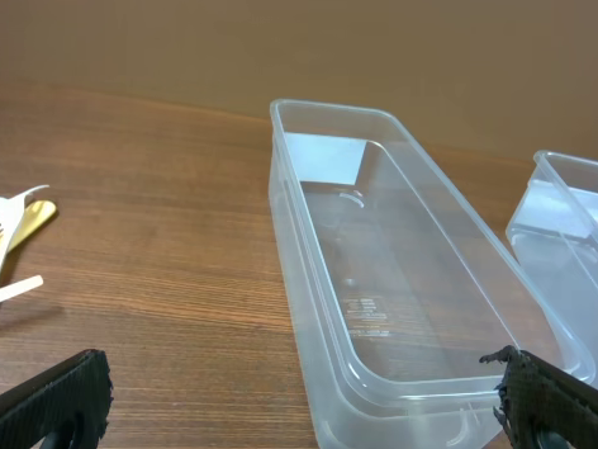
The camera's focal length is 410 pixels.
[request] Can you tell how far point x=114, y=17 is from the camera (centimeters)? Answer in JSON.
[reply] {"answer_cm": 52.5}
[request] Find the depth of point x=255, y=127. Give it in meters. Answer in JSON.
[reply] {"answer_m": 0.576}
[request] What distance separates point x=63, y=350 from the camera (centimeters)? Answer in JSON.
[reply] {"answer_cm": 26.3}
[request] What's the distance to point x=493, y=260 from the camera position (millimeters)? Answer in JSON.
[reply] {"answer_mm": 269}
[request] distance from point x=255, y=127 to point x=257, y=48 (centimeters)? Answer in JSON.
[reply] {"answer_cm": 10.3}
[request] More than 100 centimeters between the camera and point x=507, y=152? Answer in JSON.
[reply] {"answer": false}
